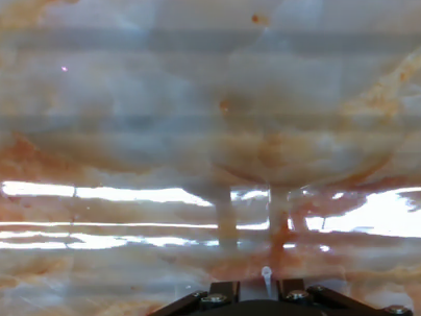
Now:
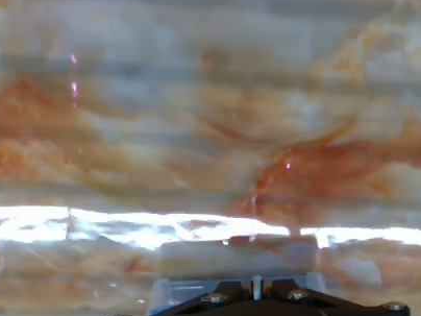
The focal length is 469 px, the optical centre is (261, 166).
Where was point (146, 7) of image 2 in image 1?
[155, 56]
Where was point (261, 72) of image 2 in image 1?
[285, 115]
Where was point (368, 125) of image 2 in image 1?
[403, 161]
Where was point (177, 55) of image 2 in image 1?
[192, 104]
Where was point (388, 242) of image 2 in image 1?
out of view
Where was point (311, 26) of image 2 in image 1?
[341, 64]
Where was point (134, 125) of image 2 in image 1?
[147, 178]
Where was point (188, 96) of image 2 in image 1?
[204, 144]
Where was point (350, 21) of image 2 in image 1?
[385, 56]
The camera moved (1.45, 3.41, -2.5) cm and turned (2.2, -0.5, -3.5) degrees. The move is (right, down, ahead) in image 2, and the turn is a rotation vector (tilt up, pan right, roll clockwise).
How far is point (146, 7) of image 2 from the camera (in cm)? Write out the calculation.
Match in image 1: (155, 56)
Lens distortion: small
With the camera's turn undone = (155, 56) rotated by (-2.2, 0.5, 3.5) degrees = (166, 69)
Parallax in y = 69 - 7 = 62 px
Pixels from centre = 69 - 166 = -97 px
Depth = (focal length · move down - pixels from centre · move ahead) / parallax = (469 · 3.41 - (-97) · (-2.5)) / 62 = (1599.29 - 242.5) / 62 = 1356.79 / 62 = 21.9 cm
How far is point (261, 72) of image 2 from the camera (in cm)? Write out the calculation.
Match in image 1: (285, 115)
Lens distortion: small
With the camera's turn undone = (285, 115) rotated by (-2.2, 0.5, 3.5) degrees = (292, 135)
Parallax in y = 135 - 72 = 63 px
Pixels from centre = 135 - 166 = -31 px
Depth = (focal length · move down - pixels from centre · move ahead) / parallax = (469 · 3.41 - (-31) · (-2.5)) / 63 = (1599.29 - 77.5) / 63 = 1521.79 / 63 = 24.2 cm
